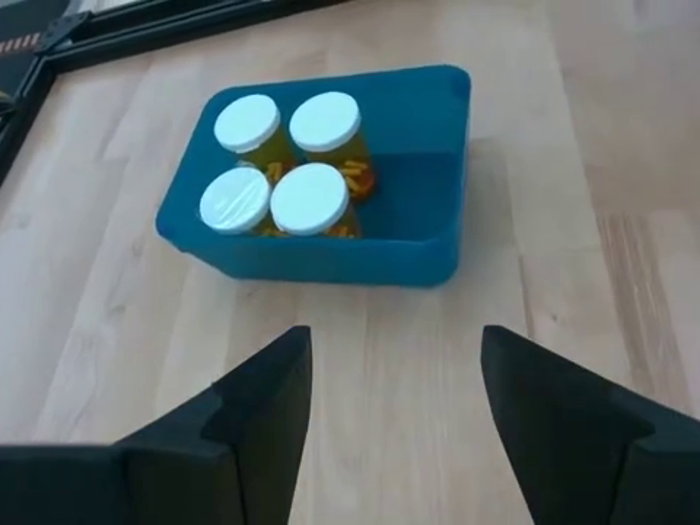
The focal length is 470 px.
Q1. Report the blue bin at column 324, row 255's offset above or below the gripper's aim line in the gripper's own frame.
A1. 1.1 inches down

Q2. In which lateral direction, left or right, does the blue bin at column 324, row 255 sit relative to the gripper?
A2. left

